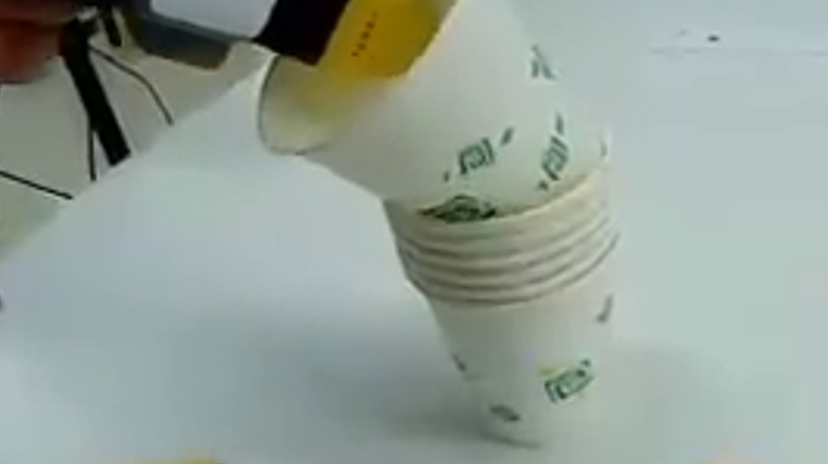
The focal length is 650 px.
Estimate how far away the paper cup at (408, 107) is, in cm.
17.4
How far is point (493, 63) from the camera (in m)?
0.167
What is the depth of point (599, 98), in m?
0.489
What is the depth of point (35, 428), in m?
0.278
